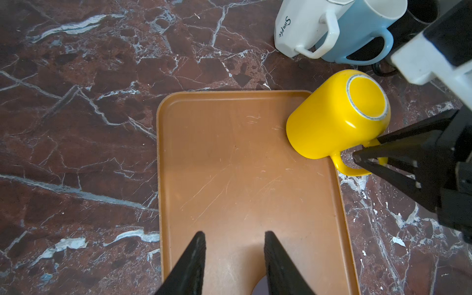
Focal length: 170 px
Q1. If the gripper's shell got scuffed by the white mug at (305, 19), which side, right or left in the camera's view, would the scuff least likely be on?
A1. Left

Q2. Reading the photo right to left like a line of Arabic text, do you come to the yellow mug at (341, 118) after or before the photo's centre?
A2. Before

